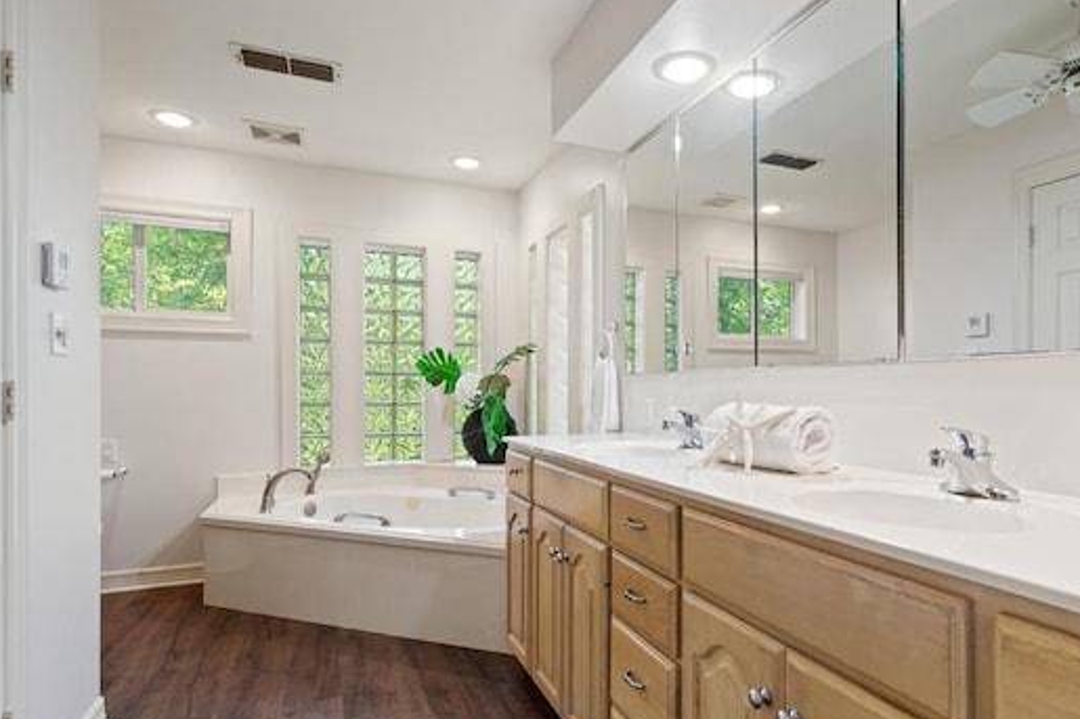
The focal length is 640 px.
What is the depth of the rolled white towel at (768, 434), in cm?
147.4
